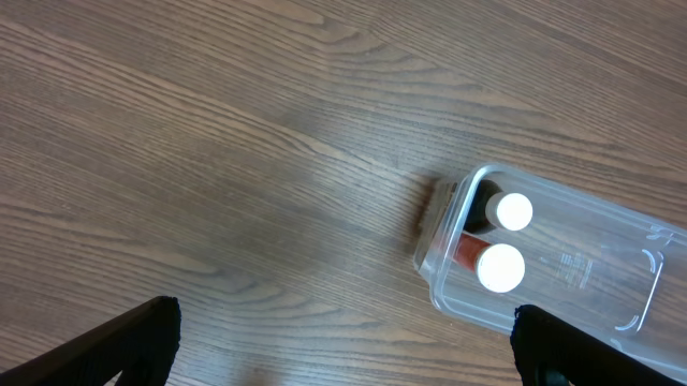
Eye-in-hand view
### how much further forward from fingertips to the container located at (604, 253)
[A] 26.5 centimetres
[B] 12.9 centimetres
A

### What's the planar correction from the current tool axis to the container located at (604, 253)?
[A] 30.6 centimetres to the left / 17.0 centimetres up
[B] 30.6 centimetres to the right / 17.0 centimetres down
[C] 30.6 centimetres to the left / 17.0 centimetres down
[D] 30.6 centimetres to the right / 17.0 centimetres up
B

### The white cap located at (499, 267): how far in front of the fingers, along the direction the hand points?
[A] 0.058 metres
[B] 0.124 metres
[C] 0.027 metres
B

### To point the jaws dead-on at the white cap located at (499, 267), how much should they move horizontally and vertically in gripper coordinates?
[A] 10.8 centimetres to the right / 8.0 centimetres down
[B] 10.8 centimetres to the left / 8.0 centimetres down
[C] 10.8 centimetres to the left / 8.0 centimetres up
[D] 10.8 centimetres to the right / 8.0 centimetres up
A

